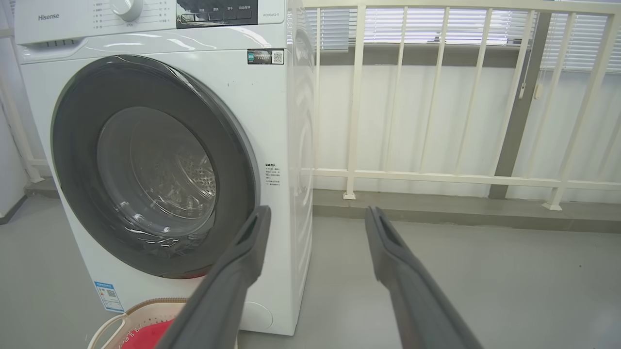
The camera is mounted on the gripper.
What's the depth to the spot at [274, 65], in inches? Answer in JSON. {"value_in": 16.5}
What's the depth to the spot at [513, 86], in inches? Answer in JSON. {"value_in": 44.6}
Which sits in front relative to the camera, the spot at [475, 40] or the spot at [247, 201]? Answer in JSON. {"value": "spot at [247, 201]"}
